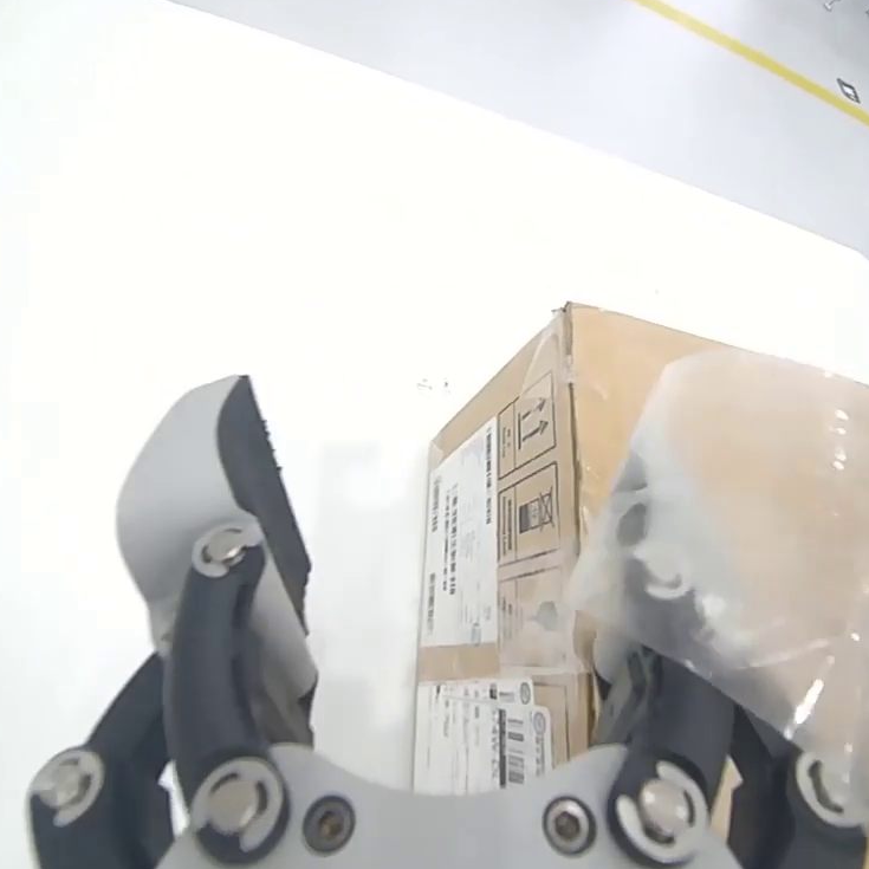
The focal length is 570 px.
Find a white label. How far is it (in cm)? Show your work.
Pixel: (461, 487)
Edge pixels: (459, 448), (459, 644)
Size in the image = 644 - 448 = 196 px
Actual size ≈ 9.9 cm
Depth = focal length * actual size / size in the image = 570 * 9.9 / 196 = 28.8 cm
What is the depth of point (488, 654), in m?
0.233
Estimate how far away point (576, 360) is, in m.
0.220
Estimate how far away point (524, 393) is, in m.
0.245
